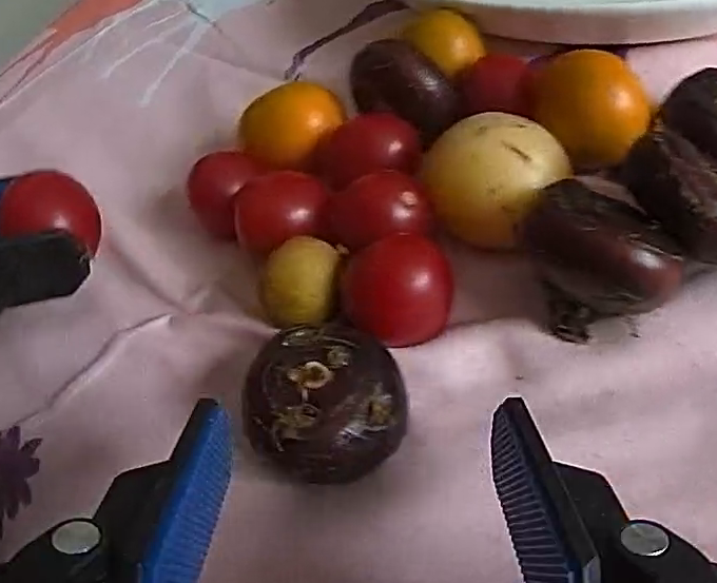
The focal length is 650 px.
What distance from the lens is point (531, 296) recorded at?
6.87 inches

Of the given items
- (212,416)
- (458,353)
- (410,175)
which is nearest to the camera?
(212,416)

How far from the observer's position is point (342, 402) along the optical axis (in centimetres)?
14.7

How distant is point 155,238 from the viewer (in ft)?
0.781

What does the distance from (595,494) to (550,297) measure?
0.082 meters

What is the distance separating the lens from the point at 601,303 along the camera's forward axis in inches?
5.69

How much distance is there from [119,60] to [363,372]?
0.293 meters

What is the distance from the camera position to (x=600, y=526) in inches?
3.25

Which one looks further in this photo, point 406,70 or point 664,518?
point 406,70

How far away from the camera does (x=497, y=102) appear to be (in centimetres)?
20.3

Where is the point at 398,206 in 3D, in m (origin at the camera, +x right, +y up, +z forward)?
(0.011, 0.024, 0.182)

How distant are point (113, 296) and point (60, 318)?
0.022 meters

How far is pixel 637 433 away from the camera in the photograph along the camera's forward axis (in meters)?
0.140

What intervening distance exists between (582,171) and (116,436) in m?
0.160

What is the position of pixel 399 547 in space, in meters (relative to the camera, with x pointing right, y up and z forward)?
(0.009, -0.057, 0.136)

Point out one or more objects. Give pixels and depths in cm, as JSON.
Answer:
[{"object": "pale yellow round fruit", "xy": [495, 178], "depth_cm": 17.3}]

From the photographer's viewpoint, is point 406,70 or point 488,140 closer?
point 488,140

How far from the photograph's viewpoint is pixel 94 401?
0.610ft
